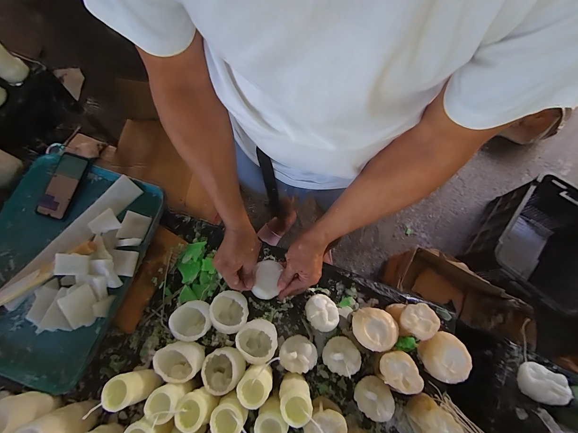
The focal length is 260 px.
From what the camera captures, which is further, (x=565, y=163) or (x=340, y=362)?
(x=565, y=163)

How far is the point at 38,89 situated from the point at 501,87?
38.80 inches

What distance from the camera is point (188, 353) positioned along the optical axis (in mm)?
498

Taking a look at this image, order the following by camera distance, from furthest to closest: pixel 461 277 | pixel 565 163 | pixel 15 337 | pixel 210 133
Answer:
pixel 565 163
pixel 461 277
pixel 15 337
pixel 210 133

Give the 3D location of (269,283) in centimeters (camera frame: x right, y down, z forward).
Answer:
(-3.9, 13.3, 51.9)

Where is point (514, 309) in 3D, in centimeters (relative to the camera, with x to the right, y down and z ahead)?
(88.9, 36.8, 104.2)

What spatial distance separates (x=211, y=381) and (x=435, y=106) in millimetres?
572

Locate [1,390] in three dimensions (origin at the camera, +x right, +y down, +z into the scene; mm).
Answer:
(-581, 352, 534)

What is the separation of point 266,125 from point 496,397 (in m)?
0.687

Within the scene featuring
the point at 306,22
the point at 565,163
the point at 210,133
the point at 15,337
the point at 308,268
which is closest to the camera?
the point at 306,22

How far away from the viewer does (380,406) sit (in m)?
0.460

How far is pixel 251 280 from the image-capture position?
1.697 ft

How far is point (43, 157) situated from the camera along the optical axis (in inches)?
25.27

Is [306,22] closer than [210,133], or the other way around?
[306,22]

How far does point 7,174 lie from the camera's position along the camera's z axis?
2.085 feet

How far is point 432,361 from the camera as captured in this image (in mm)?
487

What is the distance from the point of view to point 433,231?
1410 mm

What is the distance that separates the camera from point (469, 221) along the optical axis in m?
1.425

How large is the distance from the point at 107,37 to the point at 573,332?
302.5 centimetres

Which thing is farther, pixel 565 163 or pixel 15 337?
pixel 565 163

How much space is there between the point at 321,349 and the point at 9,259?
72.1 cm

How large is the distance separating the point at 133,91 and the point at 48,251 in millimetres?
738

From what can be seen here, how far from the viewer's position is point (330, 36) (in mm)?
183
